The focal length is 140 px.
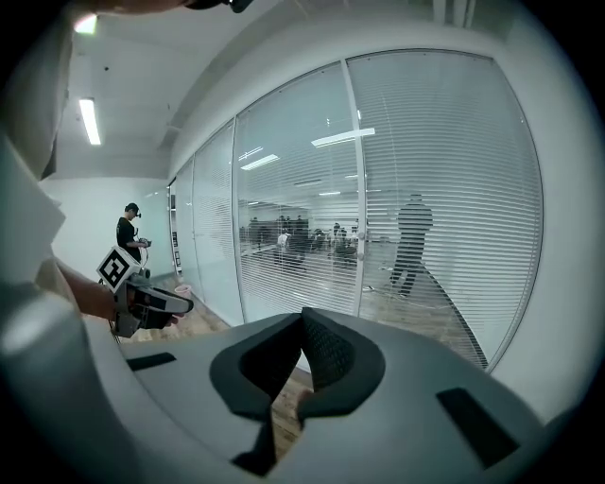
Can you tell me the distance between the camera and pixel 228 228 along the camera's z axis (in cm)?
139.7

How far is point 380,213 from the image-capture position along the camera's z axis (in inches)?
27.58

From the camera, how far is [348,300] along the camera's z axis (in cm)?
84.3

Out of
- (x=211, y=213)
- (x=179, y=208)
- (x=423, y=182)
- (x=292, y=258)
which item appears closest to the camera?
(x=423, y=182)

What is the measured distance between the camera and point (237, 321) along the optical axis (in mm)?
1568

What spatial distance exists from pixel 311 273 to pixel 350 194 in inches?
22.36

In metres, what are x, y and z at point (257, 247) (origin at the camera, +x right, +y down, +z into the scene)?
(-0.375, 0.065, 1.196)

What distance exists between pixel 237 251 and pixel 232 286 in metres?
0.468

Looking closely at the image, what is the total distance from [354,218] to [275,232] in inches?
23.15

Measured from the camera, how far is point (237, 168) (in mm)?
1245

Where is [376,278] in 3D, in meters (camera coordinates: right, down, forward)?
(0.430, 0.221, 0.742)

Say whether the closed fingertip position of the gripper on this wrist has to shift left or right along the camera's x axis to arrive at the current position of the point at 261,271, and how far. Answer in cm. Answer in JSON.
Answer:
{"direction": "left", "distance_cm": 34.1}

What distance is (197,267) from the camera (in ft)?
6.727

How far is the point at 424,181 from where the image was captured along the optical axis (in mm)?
561

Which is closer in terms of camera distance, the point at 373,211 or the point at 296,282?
the point at 373,211

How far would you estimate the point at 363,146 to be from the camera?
2.266 feet

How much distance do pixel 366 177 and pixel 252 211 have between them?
91.4cm

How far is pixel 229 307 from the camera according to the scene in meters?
1.627

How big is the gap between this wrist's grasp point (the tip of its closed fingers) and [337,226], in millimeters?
772

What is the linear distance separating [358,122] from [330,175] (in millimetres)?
376

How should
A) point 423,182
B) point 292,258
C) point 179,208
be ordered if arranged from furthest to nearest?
point 179,208 → point 292,258 → point 423,182

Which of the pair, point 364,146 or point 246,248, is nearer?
point 364,146

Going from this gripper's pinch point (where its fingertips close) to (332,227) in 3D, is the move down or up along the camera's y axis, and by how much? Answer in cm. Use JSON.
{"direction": "up", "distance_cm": 12.8}

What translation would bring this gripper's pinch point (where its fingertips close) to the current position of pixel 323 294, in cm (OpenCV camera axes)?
(16.1, 32.1, 82.1)

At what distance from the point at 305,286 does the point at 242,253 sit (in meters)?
0.715

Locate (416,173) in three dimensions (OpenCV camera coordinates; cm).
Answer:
(59.4, -34.2, 57.8)

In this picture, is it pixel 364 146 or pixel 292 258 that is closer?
pixel 364 146
